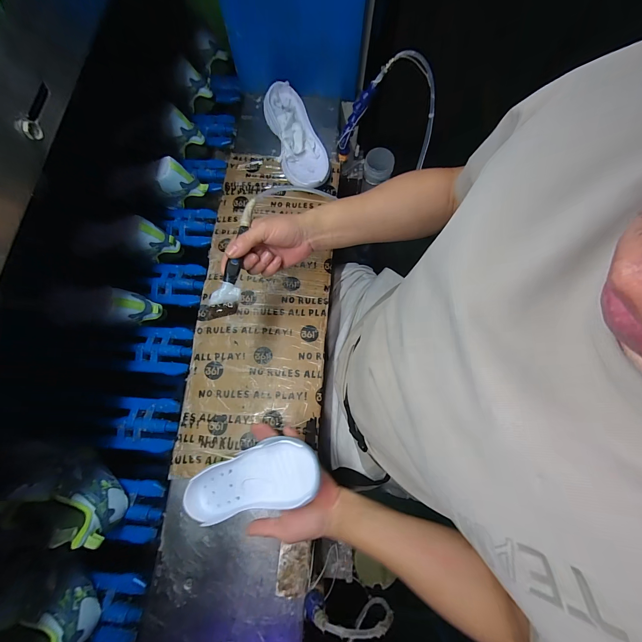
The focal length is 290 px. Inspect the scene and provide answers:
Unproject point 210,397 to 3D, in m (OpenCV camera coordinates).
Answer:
(-0.197, 0.136, 0.515)

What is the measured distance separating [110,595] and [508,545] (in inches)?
24.66

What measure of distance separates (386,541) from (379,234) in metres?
0.419

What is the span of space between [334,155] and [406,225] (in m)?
0.351

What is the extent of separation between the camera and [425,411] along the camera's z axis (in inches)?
9.31

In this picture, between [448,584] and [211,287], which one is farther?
[211,287]

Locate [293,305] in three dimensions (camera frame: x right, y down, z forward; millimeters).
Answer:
(-54, -29, 562)

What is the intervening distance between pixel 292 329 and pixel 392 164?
49.5 cm

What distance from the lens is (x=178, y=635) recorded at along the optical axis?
0.426 meters

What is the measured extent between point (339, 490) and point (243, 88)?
38.76 inches

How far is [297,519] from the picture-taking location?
1.310ft

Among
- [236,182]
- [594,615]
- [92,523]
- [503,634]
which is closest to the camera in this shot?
[594,615]

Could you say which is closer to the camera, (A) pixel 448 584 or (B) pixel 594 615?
(B) pixel 594 615

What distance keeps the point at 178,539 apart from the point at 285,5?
1.171m

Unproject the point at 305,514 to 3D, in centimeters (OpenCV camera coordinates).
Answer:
(-2.2, 26.8, 40.2)

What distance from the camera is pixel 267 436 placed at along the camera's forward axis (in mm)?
441

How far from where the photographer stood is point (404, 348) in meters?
0.284

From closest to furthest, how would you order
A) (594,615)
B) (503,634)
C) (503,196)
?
(594,615) → (503,196) → (503,634)

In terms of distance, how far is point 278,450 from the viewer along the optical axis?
420mm

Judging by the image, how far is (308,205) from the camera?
0.628 metres

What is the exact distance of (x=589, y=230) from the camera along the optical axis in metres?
0.169

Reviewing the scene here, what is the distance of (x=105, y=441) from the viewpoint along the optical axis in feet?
1.739

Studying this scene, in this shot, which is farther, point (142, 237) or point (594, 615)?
point (142, 237)
